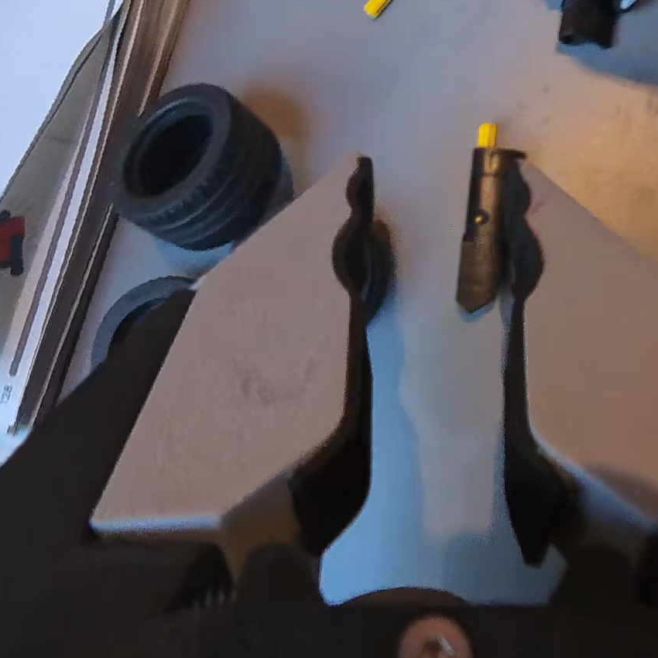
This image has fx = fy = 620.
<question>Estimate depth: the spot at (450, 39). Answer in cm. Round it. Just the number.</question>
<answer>17</answer>
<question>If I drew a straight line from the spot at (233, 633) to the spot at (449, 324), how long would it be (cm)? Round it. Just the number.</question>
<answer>12</answer>
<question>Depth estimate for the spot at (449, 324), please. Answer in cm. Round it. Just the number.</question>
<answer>17</answer>
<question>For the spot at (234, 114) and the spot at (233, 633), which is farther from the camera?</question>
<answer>spot at (234, 114)</answer>
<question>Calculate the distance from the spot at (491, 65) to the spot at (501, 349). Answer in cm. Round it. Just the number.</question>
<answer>8</answer>
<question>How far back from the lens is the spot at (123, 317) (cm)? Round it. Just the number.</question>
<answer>19</answer>
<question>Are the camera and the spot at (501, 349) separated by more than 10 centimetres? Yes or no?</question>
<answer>Yes.</answer>
